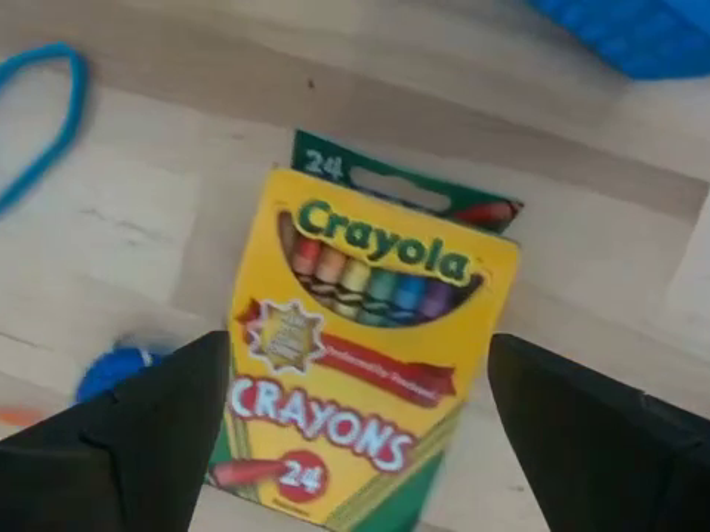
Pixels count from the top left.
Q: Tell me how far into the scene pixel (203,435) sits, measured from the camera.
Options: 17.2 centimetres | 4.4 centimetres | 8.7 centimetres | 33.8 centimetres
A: 8.7 centimetres
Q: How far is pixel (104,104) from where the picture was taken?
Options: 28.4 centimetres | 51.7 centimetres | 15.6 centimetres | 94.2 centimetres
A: 15.6 centimetres
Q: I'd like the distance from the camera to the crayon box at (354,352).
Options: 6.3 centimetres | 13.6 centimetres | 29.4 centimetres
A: 13.6 centimetres
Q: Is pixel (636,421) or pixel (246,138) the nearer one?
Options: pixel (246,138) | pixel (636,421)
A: pixel (636,421)
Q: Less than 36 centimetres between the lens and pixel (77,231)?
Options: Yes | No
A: Yes
